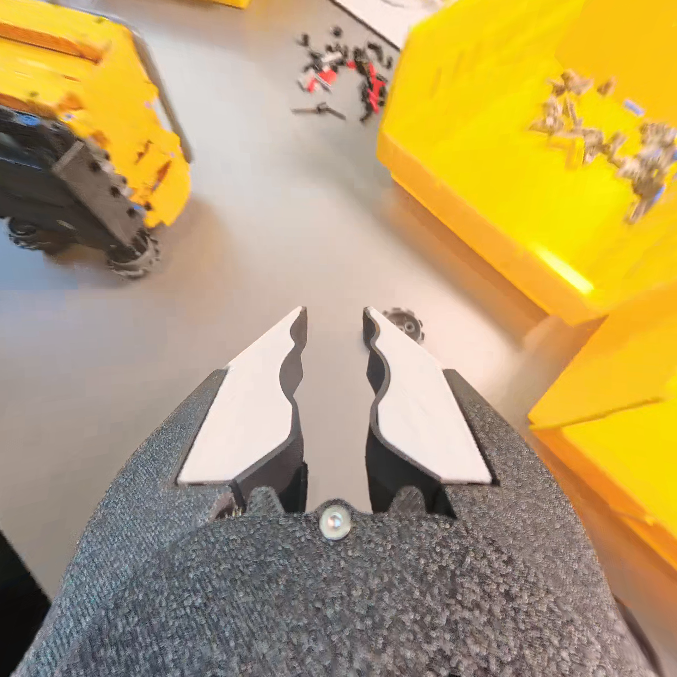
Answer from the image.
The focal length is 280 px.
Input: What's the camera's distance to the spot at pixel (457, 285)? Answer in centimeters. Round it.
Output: The z-distance from the camera to the spot at pixel (457, 285) is 24 cm.
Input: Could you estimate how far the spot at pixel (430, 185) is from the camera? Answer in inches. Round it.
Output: Along the camera's viewing axis, the spot at pixel (430, 185) is 8 in out.
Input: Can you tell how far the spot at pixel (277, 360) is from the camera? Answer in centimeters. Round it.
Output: The spot at pixel (277, 360) sits 10 cm from the camera.
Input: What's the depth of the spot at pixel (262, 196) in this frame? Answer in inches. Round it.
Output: The spot at pixel (262, 196) sits 10 in from the camera.
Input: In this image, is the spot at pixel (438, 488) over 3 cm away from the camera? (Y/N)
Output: Y
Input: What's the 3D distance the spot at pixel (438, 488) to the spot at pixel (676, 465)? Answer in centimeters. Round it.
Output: As the crow flies, the spot at pixel (438, 488) to the spot at pixel (676, 465) is 26 cm.
